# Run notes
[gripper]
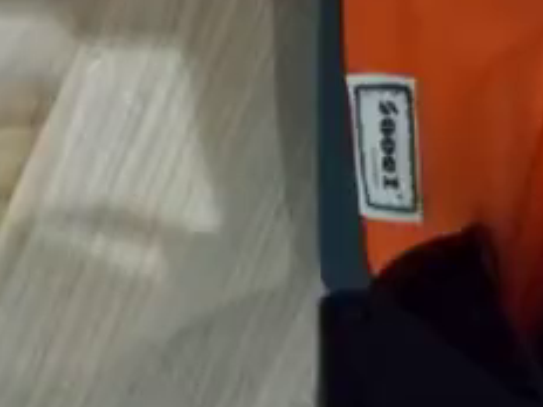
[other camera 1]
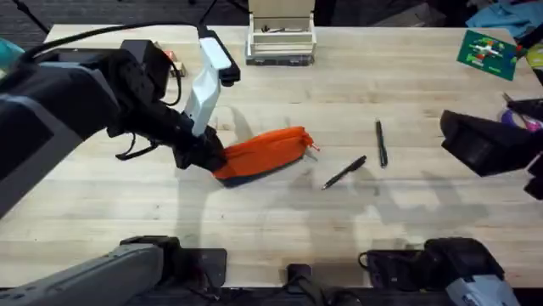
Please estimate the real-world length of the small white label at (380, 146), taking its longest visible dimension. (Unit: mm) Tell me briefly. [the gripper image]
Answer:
Best guess, 35 mm.
